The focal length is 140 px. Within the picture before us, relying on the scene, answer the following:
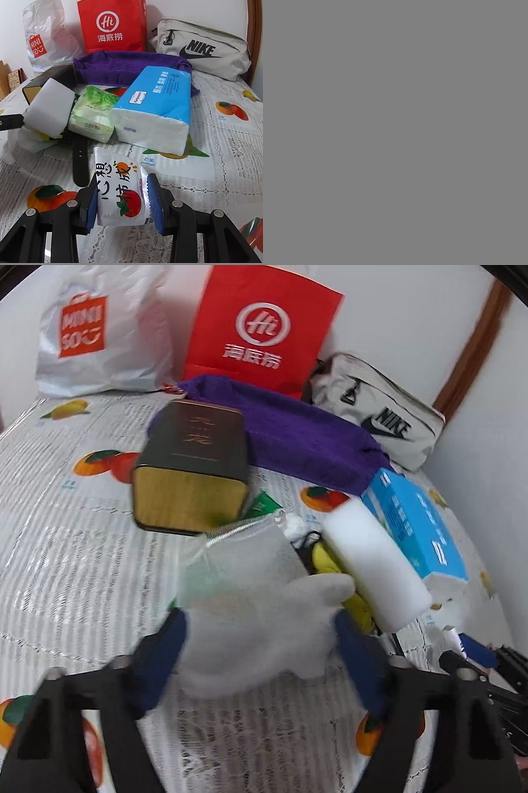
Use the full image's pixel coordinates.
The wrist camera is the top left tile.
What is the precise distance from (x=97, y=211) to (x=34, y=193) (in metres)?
0.110

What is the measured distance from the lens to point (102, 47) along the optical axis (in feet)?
1.517

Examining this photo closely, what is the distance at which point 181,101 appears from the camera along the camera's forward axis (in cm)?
15.6

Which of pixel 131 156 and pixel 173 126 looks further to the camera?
pixel 131 156

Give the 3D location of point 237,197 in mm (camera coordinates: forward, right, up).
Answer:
(119, 128, -75)

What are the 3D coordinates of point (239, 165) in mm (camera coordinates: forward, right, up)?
(150, 152, -43)

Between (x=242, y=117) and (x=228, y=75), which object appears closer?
(x=242, y=117)

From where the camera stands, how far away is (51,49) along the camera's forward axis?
0.401 metres

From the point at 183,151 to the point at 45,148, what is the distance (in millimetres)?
192

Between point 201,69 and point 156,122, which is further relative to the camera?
point 201,69

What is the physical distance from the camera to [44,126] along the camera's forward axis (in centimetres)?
13.8

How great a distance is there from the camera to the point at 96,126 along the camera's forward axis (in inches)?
6.49

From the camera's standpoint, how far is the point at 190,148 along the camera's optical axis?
0.179 metres

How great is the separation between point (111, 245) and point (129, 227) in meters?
0.025

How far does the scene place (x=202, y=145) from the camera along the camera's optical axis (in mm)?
180

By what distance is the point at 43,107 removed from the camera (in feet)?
0.428

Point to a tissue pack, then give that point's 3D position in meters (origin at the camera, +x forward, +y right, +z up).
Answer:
[121,191], at (0.100, -0.007, -0.045)

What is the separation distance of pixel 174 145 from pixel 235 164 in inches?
3.81
